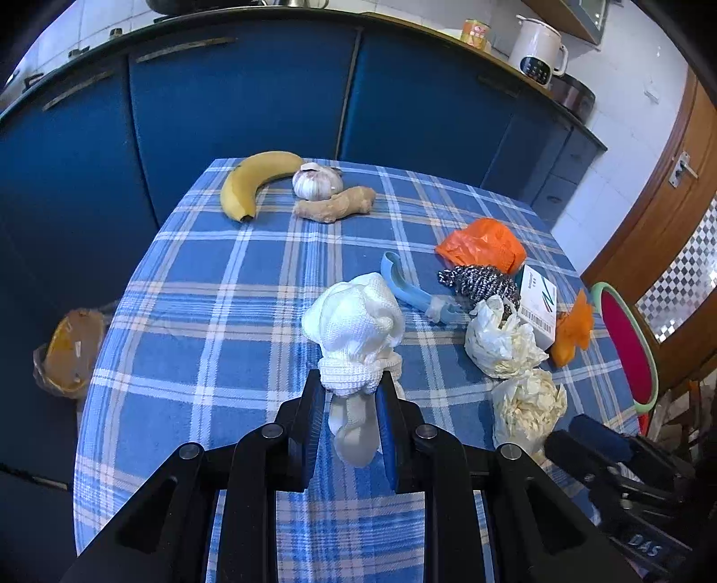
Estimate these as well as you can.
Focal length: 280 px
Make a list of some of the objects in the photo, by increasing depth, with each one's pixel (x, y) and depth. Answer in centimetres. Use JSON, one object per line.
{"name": "crumpled white paper", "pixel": [527, 407], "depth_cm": 13.4}
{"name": "crumpled white paper", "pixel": [510, 350], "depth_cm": 15.0}
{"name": "light blue strap", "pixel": [391, 270], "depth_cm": 20.9}
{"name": "white medicine box", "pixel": [537, 308], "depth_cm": 22.0}
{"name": "orange plastic bag", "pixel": [485, 241], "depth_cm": 23.2}
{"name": "yellow banana", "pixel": [239, 189], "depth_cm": 23.8}
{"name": "garlic bulb", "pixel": [313, 181], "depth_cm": 26.6}
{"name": "ginger root", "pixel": [360, 199], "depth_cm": 27.1}

